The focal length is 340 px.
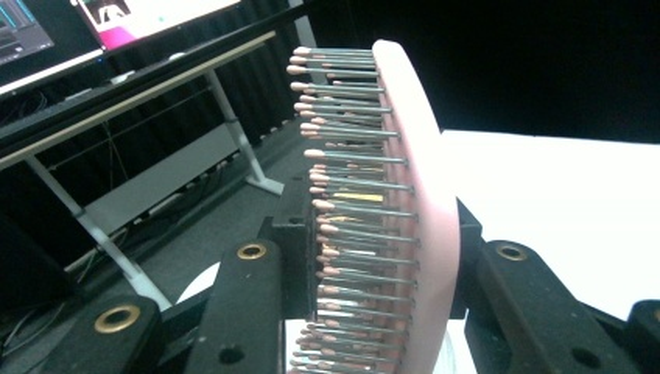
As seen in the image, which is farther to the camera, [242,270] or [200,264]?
[200,264]

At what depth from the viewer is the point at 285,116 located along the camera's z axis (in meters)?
2.507

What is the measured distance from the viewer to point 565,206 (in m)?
0.338

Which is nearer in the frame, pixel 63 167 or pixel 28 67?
pixel 28 67

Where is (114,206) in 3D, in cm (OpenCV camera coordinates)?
(-92.6, 8.2, 144.1)

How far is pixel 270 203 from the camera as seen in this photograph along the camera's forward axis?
1751 millimetres

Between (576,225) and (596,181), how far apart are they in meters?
0.072

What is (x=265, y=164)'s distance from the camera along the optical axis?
215.7cm

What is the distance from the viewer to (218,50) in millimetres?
1009

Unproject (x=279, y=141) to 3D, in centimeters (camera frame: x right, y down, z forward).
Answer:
(-36.0, -32.9, 240.3)

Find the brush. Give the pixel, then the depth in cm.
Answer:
(424, 179), 7.3 cm

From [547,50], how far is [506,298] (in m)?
0.904

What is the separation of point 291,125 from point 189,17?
48.28 inches

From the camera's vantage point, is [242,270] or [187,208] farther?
[187,208]

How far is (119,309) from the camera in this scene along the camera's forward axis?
2.37 inches

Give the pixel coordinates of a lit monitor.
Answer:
(148,16)

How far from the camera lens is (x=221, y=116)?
1766 mm

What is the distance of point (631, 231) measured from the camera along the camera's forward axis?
29.4 centimetres

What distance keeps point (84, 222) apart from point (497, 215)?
4.880 ft
